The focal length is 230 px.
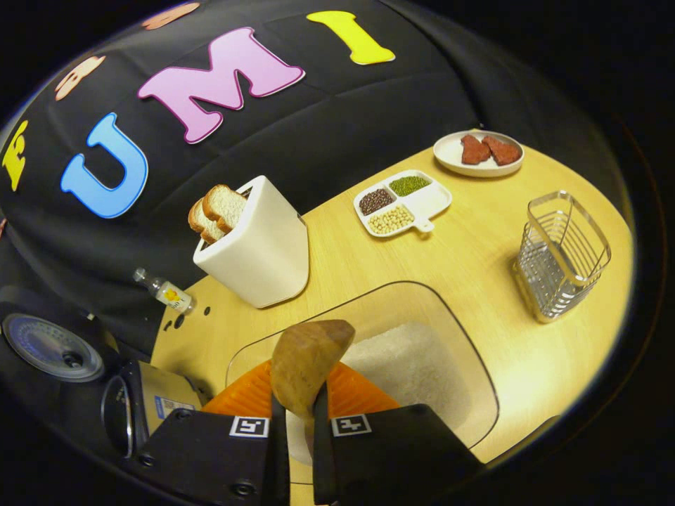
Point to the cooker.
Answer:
[127, 407]

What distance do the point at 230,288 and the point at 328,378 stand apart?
291mm

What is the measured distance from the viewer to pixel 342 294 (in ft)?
1.122

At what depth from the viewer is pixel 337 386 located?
97 mm

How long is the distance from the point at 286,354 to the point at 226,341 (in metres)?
0.380

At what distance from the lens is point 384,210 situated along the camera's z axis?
0.406 metres

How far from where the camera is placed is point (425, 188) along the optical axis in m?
0.392

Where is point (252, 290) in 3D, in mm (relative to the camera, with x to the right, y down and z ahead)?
(-137, 70, 345)

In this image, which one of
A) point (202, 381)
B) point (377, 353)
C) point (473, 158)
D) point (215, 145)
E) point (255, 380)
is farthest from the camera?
point (215, 145)

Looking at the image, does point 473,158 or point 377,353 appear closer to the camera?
point 377,353

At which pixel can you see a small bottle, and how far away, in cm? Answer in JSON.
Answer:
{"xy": [164, 289], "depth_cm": 44.6}

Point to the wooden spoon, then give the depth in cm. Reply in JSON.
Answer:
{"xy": [309, 362], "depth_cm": 8.3}

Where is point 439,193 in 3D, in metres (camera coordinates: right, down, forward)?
(0.191, -0.121, 0.369)

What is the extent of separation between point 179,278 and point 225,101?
638 mm

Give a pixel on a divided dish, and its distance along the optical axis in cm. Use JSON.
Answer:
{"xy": [401, 200], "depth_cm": 39.8}

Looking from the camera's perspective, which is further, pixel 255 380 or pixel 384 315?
pixel 384 315

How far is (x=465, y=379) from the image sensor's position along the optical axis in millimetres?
170

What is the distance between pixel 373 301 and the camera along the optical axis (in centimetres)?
30.3

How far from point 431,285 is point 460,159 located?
346 millimetres

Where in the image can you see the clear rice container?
[408, 365]

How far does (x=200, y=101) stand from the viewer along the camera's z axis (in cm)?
36.0

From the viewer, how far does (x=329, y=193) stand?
0.630 m

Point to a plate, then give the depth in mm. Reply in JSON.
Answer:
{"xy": [449, 153], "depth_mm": 434}
